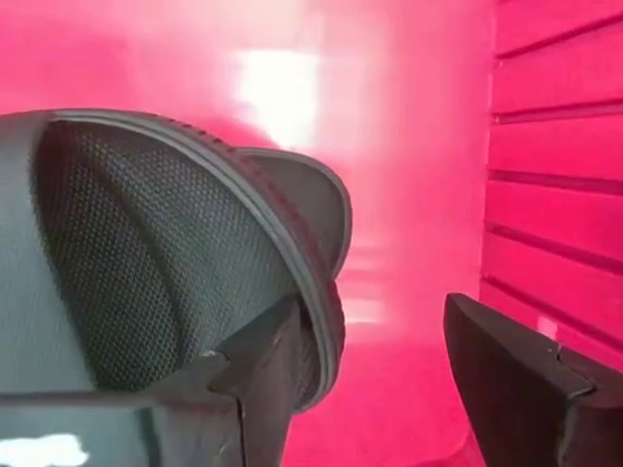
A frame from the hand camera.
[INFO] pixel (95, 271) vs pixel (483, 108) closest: pixel (95, 271)
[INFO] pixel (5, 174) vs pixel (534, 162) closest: pixel (5, 174)
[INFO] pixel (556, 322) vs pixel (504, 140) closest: pixel (556, 322)
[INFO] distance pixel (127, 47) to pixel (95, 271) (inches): 5.3
